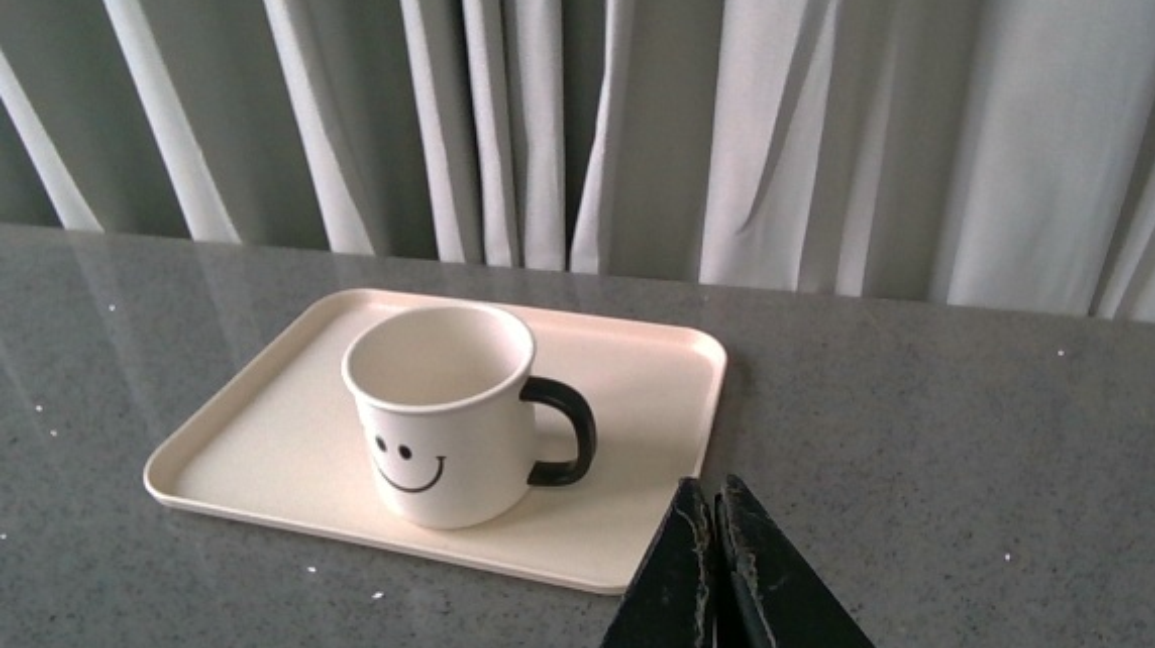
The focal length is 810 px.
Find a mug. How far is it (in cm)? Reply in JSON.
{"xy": [437, 376], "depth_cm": 45.2}
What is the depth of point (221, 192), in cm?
67.0
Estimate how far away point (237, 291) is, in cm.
63.2
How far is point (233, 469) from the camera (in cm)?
45.6
